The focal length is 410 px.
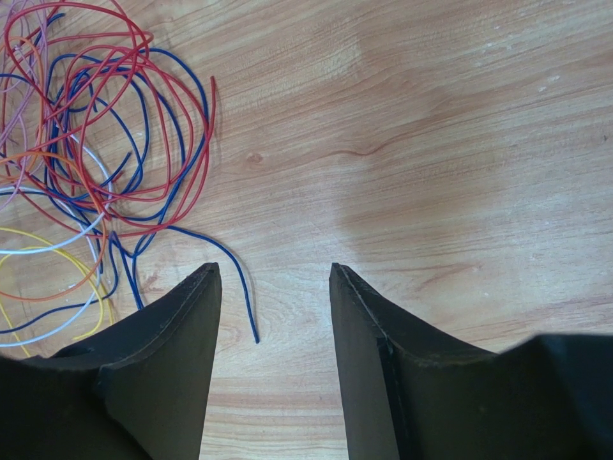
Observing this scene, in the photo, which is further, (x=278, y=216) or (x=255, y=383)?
(x=255, y=383)

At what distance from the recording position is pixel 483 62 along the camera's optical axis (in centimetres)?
17.7

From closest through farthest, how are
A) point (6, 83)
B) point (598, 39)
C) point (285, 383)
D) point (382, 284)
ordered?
point (598, 39)
point (382, 284)
point (285, 383)
point (6, 83)

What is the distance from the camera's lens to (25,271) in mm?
305

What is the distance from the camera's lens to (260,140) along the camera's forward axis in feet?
0.71

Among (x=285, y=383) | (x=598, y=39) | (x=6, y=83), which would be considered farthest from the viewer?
(x=6, y=83)

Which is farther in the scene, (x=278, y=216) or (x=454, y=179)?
(x=278, y=216)

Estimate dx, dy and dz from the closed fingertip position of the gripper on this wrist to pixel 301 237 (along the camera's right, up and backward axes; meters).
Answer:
(0.009, 0.012, -0.068)

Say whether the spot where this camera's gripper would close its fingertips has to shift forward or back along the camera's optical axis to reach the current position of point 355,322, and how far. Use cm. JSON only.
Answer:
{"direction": "back", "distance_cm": 5.0}

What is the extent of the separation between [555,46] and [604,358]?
172mm

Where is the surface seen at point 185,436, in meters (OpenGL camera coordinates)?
(-0.028, -0.048, -0.094)

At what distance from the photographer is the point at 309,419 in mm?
230

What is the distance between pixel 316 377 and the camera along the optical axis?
22.5cm

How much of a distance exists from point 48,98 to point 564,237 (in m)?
0.31

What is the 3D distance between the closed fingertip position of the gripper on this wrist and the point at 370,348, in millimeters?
70

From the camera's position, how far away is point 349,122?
0.20 m

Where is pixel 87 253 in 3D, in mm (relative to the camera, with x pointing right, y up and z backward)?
(-153, -17, -277)

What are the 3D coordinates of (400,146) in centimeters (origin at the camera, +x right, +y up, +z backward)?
(4.3, 3.8, -19.3)

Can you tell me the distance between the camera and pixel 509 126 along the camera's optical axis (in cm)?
17.6

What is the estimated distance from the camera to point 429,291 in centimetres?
19.7

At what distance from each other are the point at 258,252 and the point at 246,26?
120 mm

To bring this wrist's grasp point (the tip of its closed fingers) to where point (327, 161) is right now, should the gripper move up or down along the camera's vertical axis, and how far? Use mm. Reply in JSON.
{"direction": "up", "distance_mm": 50}

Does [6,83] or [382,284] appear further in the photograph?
[6,83]

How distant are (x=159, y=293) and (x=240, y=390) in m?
0.08

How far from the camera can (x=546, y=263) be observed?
0.18m

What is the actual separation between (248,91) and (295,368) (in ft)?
0.50

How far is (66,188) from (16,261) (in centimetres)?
8.9
